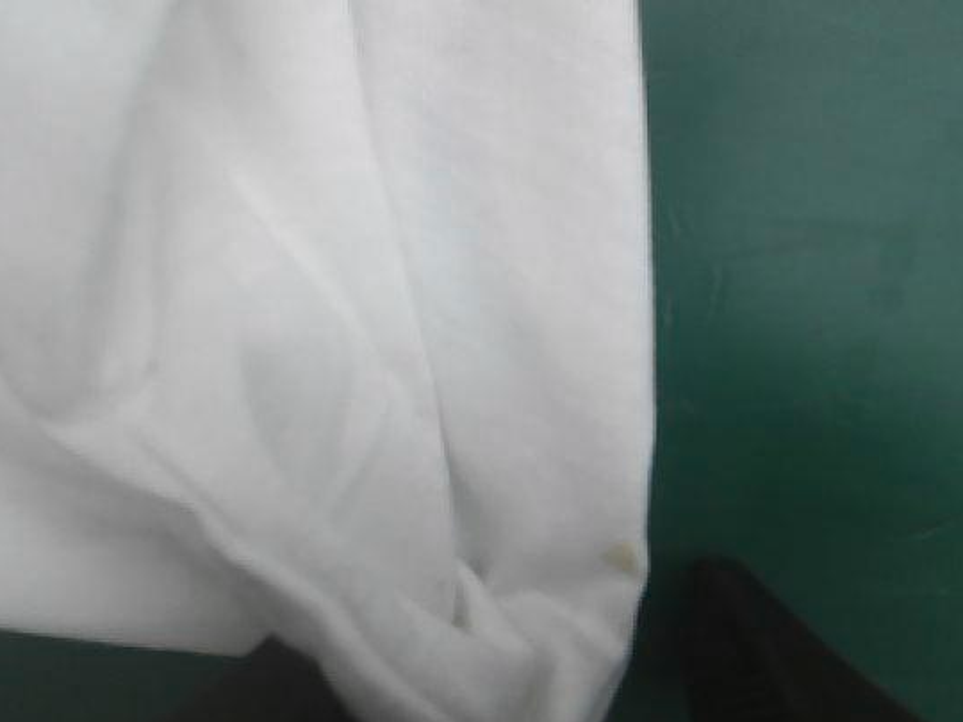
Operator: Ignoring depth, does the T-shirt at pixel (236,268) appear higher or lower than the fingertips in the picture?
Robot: Higher
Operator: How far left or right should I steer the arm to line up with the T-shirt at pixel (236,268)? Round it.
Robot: Left: 3 cm
